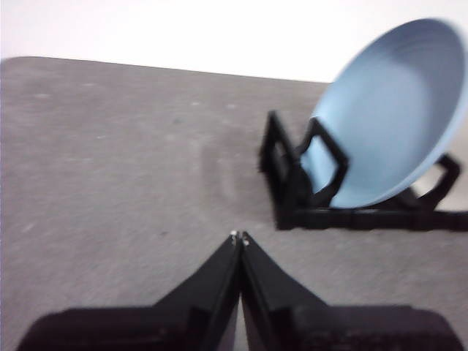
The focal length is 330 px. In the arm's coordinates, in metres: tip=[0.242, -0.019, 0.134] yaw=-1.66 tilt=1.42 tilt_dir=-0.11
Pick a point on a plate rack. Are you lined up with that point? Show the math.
Plate rack: pixel (292, 182)
Going straight down, the gripper lands: below the picture
Gap right in the picture ≈ 0.057 m
Gap up in the picture ≈ 0.169 m
Picture right, in the arm's axes = (cos(yaw), sin(yaw)) = (cos(-1.66), sin(-1.66)) = (-0.089, -0.996)
Picture up, in the arm's axes = (-sin(yaw), cos(yaw)) = (0.996, -0.089)
Move = gap right * picture right + gap up * picture up = 0.057 * (-0.089, -0.996) + 0.169 * (0.996, -0.089) = (0.163, -0.072) m
Target = tip + move = (0.242, -0.019) + (0.163, -0.072) = (0.405, -0.091) m
Length of the move = sqrt(0.163^2 + (-0.072)^2) = 0.178 m
Lined up (within 0.02 m)? 0.178 >= 0.02, so no
